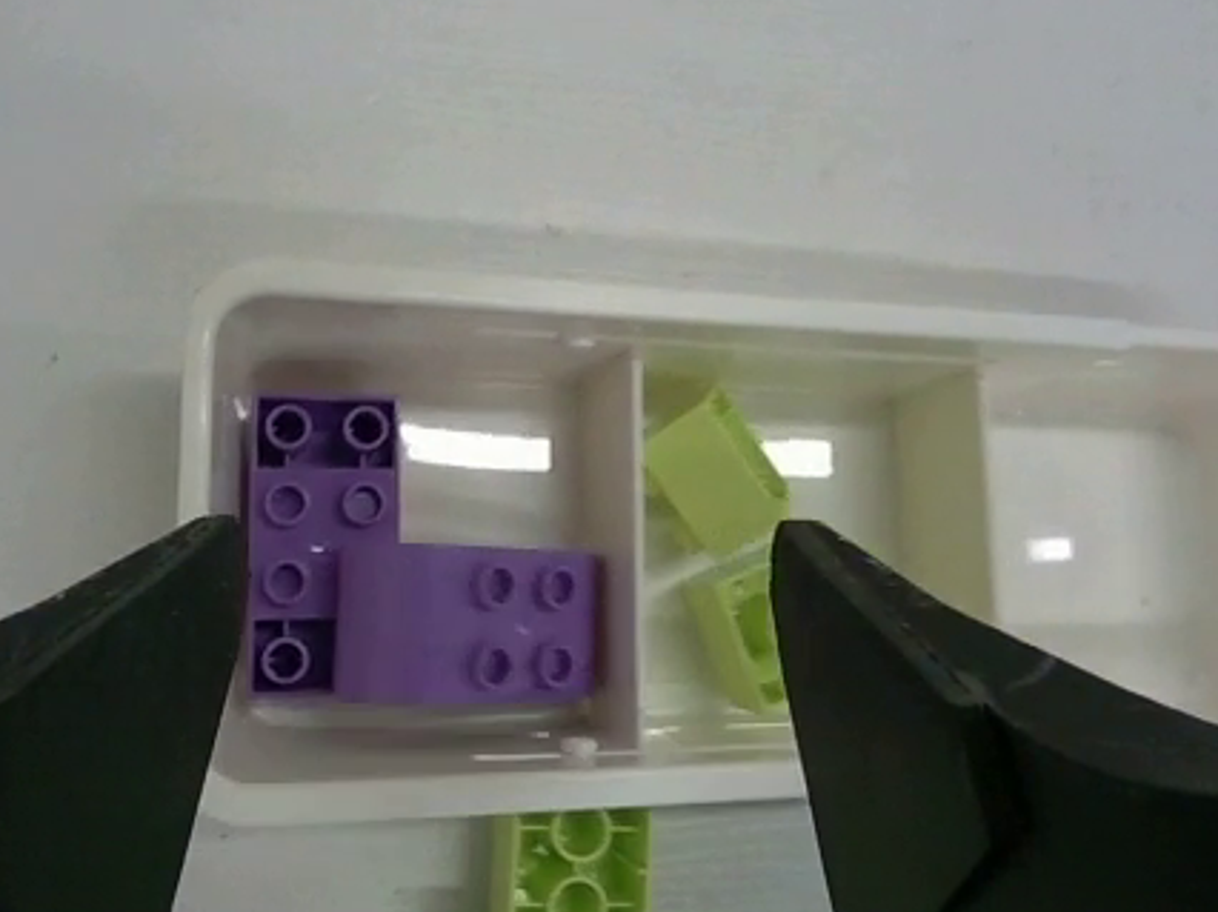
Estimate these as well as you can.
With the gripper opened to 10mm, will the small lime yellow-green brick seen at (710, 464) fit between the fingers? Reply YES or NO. NO.
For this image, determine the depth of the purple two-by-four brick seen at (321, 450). 240mm.
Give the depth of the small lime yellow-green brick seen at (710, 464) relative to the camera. 245mm.
